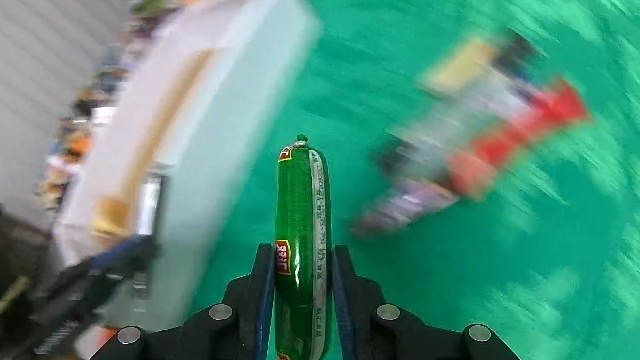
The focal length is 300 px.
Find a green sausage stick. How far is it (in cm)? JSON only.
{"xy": [304, 197], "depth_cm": 12.3}
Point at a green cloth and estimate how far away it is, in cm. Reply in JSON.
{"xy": [533, 268], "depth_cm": 17.2}
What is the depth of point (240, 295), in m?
0.091
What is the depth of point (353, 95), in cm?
33.3
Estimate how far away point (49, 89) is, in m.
2.023
